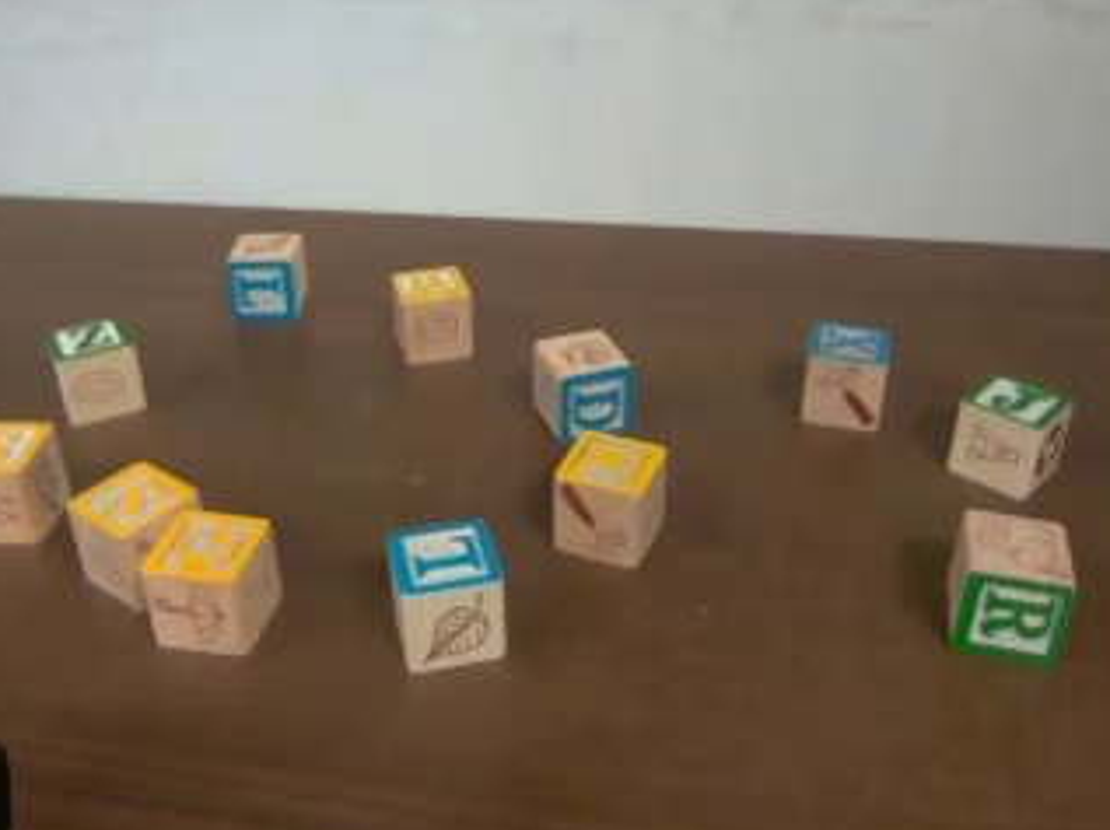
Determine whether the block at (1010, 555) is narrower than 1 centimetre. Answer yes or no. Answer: No
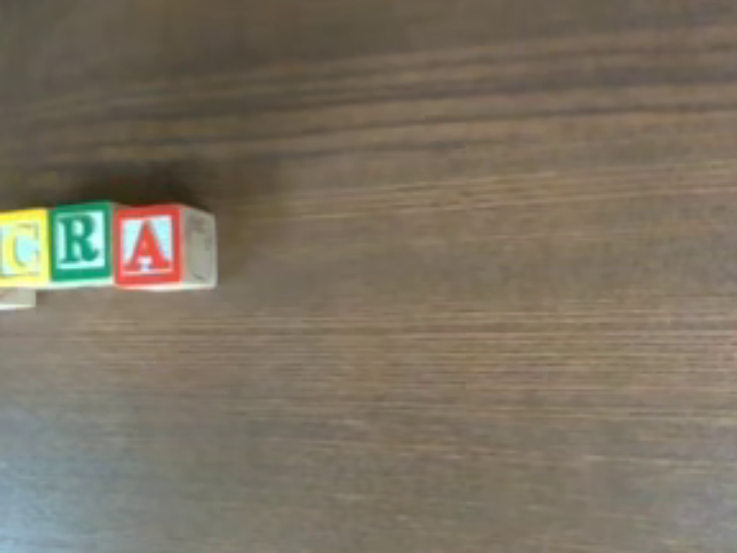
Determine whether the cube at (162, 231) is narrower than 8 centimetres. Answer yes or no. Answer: Yes
